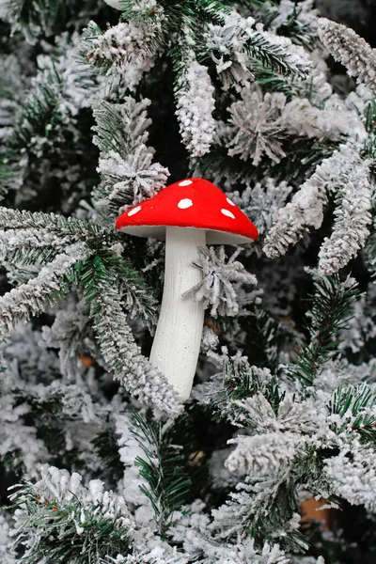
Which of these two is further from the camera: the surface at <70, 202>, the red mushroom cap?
The surface at <70, 202> is further away.

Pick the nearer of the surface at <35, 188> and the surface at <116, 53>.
The nearer one is the surface at <116, 53>.

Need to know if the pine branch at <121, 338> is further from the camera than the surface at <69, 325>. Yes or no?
No.

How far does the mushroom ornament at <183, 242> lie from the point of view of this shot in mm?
Somewhere near 626 mm.

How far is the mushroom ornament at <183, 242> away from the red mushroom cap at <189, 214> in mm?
Around 45 mm.

